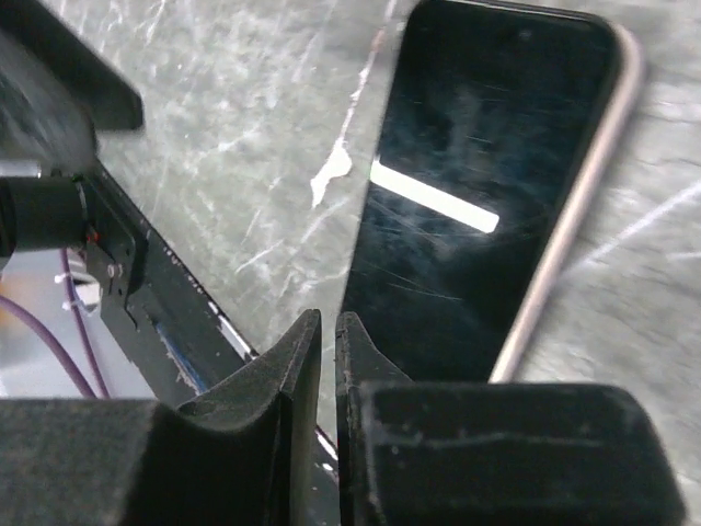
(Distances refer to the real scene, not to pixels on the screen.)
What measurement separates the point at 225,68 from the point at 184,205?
97 mm

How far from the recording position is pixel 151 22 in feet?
1.059

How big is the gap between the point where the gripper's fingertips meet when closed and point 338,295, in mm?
87

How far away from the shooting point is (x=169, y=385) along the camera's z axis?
0.359 metres

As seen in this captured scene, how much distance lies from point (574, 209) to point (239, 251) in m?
0.196

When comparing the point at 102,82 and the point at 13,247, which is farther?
the point at 13,247

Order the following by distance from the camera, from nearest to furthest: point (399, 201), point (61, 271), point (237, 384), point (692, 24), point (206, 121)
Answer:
1. point (237, 384)
2. point (692, 24)
3. point (399, 201)
4. point (206, 121)
5. point (61, 271)

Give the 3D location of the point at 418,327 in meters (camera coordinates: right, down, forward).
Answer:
(0.026, 0.025, 0.184)

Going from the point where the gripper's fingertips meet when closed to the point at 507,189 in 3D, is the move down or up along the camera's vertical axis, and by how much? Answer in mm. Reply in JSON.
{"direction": "up", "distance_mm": 42}

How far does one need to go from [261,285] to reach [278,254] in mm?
25

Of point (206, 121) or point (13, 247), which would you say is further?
point (13, 247)

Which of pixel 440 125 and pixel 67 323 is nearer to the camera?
pixel 440 125

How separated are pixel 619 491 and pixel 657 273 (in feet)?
0.460

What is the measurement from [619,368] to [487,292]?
0.160ft

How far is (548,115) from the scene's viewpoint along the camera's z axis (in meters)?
0.142

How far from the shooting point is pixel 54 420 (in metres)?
0.033

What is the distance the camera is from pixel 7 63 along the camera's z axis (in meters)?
0.098

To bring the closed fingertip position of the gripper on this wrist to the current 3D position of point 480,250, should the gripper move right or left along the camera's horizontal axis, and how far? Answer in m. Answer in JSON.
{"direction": "right", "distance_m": 0.051}

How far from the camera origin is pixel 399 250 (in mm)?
184

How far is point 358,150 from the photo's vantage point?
21.7 centimetres

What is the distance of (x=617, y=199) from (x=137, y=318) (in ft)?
1.156

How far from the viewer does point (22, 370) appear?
657mm

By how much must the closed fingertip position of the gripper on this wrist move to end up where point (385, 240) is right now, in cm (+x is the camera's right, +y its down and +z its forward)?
(2.0, -2.7, 3.8)

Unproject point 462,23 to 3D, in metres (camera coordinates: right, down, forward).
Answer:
(0.036, -0.077, 0.152)

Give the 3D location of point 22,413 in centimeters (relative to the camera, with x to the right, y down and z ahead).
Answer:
(-2.3, 1.1, 3.3)

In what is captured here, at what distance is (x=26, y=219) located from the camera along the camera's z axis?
0.364 meters

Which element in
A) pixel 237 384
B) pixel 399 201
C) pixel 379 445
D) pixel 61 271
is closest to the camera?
pixel 379 445
